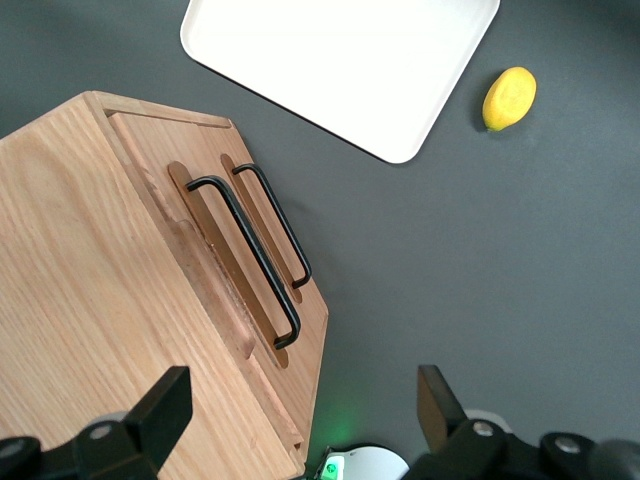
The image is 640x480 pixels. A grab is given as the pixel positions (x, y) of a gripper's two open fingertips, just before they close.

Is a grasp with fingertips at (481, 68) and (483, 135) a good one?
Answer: No

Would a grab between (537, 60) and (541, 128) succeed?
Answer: No

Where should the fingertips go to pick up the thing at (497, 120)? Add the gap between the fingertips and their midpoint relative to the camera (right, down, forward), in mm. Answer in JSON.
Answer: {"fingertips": [[502, 65], [504, 133]], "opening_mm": 90, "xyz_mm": [246, -194, 528]}

